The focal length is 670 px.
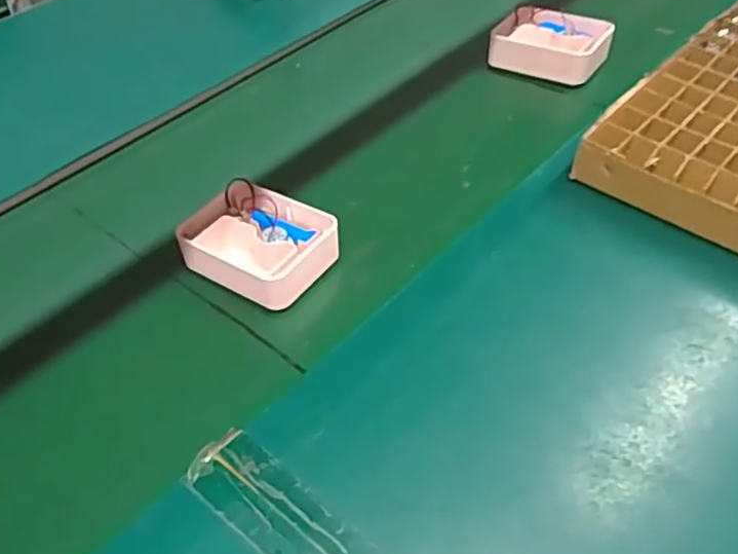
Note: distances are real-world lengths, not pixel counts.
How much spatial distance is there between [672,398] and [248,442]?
31.9cm

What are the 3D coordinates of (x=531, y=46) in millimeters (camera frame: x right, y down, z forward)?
(188, -269, 835)

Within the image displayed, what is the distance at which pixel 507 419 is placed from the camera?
1.658 feet

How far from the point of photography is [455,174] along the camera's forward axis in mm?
728

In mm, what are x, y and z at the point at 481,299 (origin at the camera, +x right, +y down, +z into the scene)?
(95, 21, 589)

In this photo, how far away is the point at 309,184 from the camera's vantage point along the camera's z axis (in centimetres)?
70.0

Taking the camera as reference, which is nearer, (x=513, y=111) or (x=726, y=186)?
(x=726, y=186)

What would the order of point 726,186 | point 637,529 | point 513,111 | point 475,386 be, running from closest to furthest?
point 637,529
point 475,386
point 726,186
point 513,111

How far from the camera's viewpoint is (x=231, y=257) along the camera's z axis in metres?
0.620

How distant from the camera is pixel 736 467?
482 millimetres

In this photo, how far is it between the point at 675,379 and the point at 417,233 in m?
0.253

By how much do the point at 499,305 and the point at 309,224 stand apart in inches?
7.51

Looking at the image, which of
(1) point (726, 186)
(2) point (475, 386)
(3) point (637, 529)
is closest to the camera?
(3) point (637, 529)

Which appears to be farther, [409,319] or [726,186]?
[726,186]

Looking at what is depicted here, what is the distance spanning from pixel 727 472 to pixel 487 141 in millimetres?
429

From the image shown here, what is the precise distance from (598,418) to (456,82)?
0.491 metres

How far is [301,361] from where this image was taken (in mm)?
547

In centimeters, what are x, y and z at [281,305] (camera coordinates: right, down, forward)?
(-7.8, 2.6, 58.7)

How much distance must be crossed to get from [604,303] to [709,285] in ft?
0.302

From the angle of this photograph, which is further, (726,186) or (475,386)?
(726,186)

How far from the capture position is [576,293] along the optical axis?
599 millimetres

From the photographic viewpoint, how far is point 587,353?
21.88 inches

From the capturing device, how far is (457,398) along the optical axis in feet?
1.694
